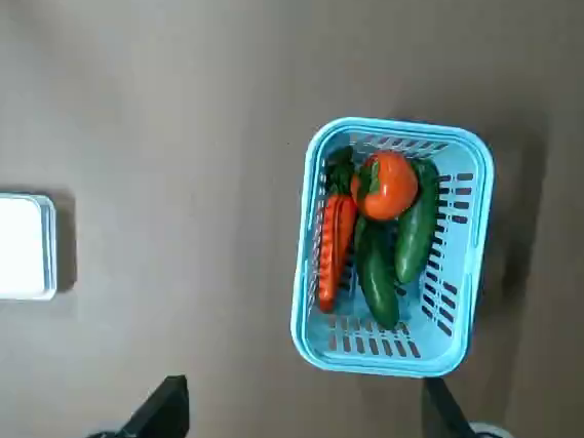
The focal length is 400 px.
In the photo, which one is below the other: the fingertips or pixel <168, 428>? Pixel <168, 428>
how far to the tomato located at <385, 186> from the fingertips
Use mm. 358
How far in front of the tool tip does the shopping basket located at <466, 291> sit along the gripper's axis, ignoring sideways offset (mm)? 286
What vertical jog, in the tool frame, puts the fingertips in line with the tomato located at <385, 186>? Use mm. up by 83
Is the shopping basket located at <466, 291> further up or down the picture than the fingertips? Up
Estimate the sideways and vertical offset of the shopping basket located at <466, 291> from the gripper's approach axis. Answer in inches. right by 6.3, down by 1.4
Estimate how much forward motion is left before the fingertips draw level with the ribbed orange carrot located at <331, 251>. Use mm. 385
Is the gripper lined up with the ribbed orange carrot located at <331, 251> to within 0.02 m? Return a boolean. True
